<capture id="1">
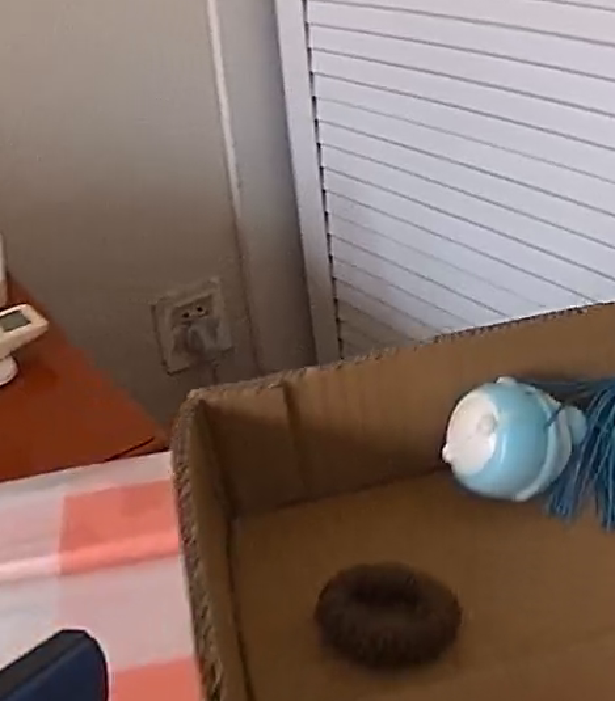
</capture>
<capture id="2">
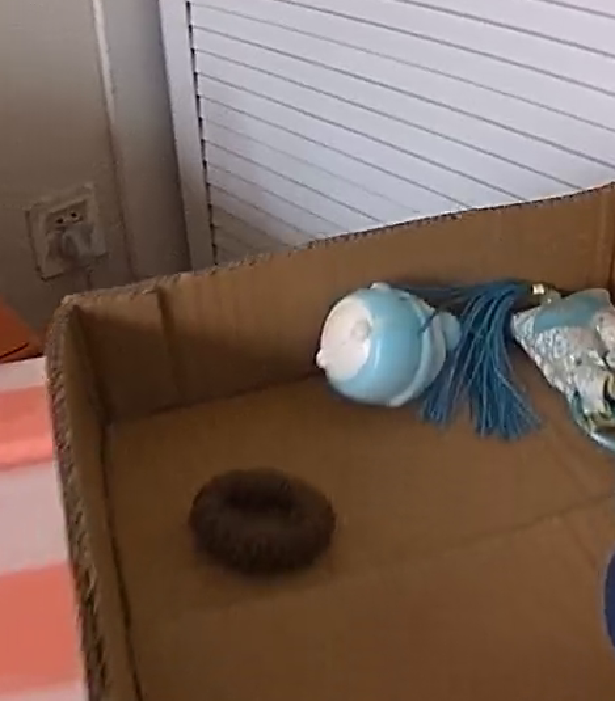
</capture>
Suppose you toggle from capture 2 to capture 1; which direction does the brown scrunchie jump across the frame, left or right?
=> right
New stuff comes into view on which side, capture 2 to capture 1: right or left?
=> left
